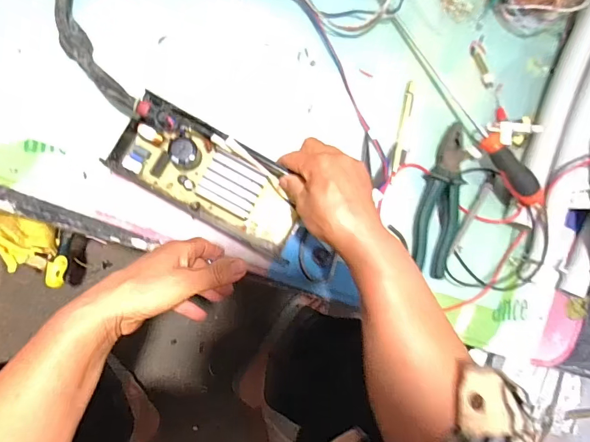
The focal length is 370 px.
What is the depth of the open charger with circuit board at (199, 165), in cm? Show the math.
Opposite edges: (123, 130), (294, 229)
Physical size: about 21.5 cm
Size in pixels = sqrt((294 - 123)^2 + (229 - 130)^2) = 198 px
Distance from the camera = focal length * physical size / size in pixels = 370 * 21.5 / 198 = 40.2 cm
